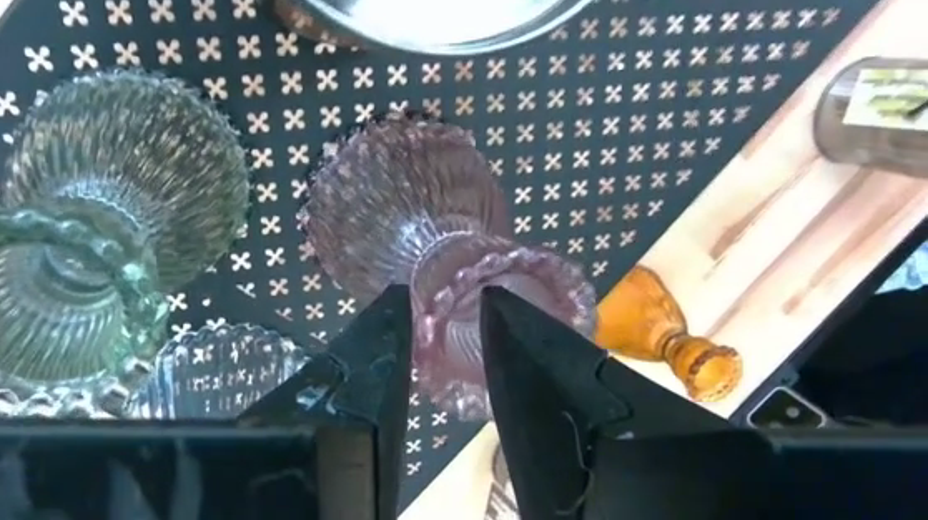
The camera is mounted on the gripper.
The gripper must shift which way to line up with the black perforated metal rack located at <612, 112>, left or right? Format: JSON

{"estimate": "right"}

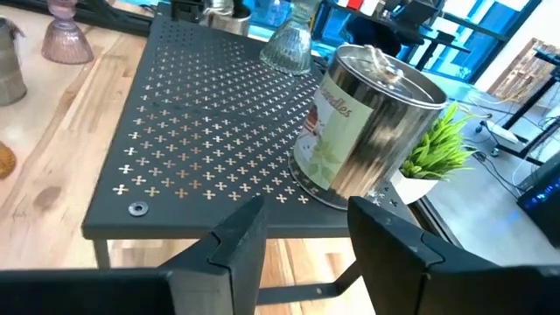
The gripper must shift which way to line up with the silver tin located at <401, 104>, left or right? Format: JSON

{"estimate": "right"}

